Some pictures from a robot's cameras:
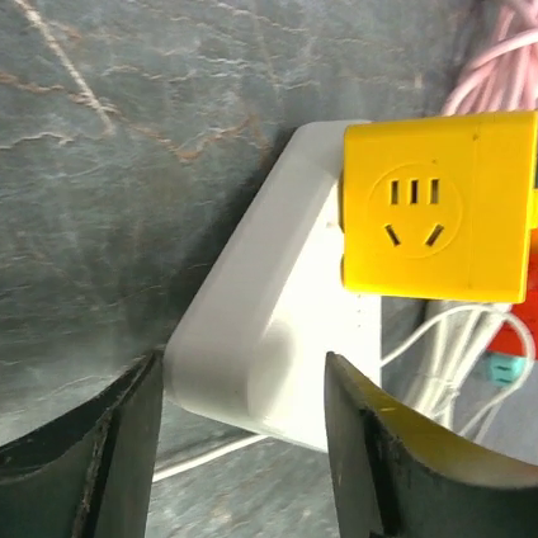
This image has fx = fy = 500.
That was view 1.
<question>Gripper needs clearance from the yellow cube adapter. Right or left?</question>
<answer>left</answer>
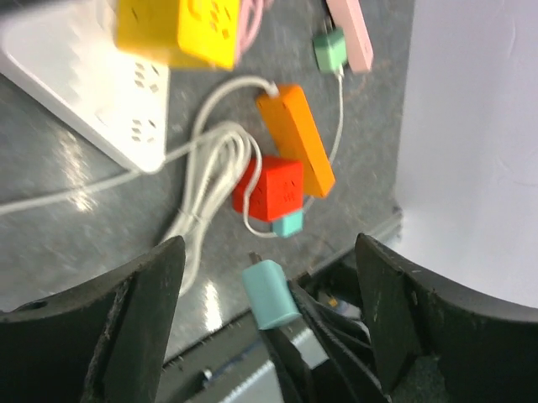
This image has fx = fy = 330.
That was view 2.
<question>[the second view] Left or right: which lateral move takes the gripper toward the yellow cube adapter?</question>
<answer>left</answer>
